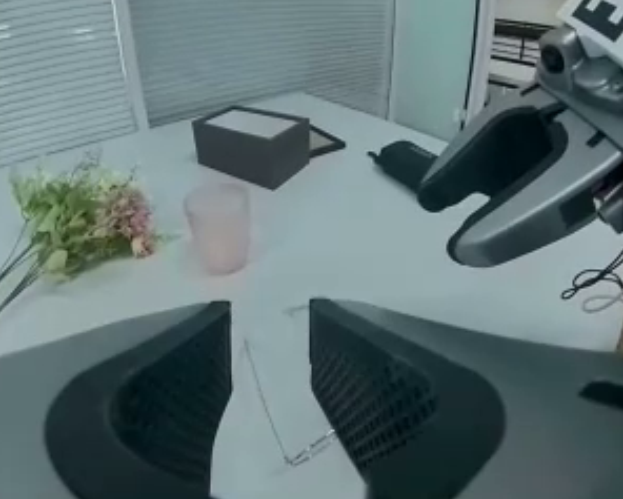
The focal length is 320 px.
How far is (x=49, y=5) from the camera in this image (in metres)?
0.44

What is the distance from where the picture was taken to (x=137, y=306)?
1.142ft

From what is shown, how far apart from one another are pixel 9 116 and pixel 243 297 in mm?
755

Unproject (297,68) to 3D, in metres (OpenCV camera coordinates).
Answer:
(-0.037, -0.621, 0.976)

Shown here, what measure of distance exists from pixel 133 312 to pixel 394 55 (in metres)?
1.41

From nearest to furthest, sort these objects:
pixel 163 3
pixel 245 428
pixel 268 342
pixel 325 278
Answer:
pixel 245 428, pixel 268 342, pixel 325 278, pixel 163 3

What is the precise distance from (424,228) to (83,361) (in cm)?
46.1

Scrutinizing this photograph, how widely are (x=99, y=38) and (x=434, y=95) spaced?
175.5cm

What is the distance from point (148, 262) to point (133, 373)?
378 mm

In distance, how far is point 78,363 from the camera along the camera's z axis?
0.07 m

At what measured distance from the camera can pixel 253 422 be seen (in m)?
0.27

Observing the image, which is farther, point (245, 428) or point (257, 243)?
point (257, 243)

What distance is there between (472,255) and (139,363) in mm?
155

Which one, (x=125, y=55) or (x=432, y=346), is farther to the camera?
(x=125, y=55)

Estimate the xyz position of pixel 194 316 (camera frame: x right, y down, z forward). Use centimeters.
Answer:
(-3.7, 2.3, 10.3)

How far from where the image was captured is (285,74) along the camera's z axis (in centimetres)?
96.1

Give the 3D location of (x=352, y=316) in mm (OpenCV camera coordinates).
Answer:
(13, 22, 105)

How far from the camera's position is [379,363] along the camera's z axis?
0.278 ft

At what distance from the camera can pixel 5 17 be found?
1.278 feet

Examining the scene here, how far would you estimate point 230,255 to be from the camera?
0.38 metres

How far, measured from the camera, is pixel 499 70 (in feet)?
6.89

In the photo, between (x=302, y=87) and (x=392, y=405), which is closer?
(x=392, y=405)

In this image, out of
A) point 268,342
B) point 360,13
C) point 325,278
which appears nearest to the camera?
point 268,342
